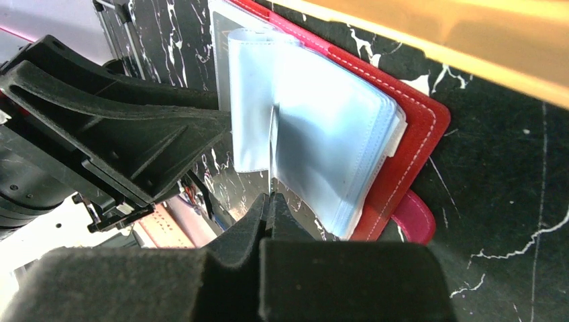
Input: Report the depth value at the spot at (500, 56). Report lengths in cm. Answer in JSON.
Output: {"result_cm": 8.0}
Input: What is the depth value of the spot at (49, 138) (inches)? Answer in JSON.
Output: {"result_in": 6.2}
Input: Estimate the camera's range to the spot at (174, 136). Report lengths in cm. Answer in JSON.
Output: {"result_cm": 18.2}
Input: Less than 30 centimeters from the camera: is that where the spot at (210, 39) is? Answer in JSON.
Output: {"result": true}
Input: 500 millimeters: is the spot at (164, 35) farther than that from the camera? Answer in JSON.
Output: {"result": false}
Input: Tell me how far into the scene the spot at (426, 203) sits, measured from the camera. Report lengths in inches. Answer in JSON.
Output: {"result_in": 4.8}
